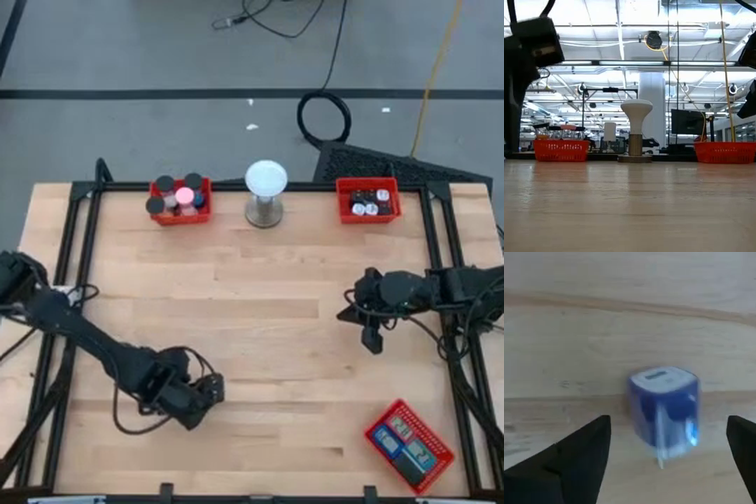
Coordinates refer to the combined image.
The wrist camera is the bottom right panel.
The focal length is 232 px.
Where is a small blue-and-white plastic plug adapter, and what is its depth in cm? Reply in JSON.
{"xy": [664, 418], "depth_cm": 10.0}
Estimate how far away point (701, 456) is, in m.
0.165
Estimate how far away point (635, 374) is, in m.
0.122
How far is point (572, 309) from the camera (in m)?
0.101
